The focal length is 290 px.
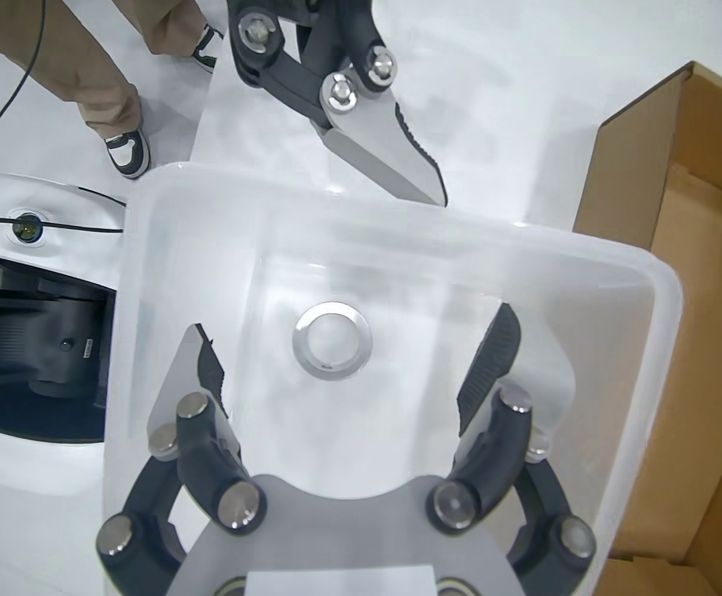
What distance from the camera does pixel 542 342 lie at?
0.277ft

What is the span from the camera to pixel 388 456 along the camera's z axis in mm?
199

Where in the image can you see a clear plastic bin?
[583,243]

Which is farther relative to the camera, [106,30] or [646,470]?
[106,30]

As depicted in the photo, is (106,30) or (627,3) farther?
(106,30)

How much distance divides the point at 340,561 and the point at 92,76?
0.858 meters

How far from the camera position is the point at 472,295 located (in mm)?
193

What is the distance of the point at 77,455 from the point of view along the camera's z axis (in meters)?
0.721

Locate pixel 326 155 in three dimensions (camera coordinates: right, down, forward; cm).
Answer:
(-2.4, -9.3, 18.4)

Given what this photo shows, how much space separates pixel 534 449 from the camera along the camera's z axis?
7.4cm

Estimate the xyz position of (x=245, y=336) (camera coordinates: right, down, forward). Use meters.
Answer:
(-0.077, 0.027, 0.190)

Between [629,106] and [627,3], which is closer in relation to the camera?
[629,106]

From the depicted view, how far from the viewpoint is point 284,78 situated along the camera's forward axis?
0.081 metres

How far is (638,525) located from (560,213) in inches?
9.96

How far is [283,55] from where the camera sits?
80mm

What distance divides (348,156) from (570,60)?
21.8 cm

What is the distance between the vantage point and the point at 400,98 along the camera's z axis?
0.185 m

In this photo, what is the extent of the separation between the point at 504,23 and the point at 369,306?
0.224 metres
